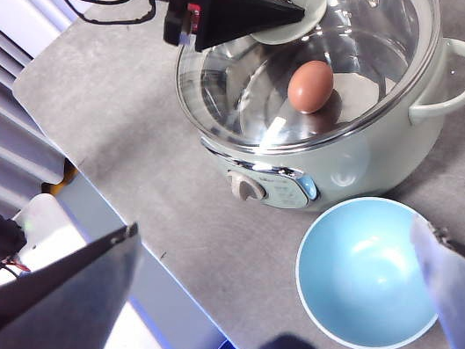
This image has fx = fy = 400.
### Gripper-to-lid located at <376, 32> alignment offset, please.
Right: 99 millimeters, up: 43 millimeters.

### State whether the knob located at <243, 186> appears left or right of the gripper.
Left.

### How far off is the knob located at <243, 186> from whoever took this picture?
356 millimeters.

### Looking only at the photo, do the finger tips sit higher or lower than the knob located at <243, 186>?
Lower.

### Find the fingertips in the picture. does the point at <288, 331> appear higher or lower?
Lower.

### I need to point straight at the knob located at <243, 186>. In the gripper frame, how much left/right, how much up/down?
Left: 34 millimeters, down: 82 millimeters.

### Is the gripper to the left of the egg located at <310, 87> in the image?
Yes.

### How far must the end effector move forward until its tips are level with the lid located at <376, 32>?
328 millimeters.

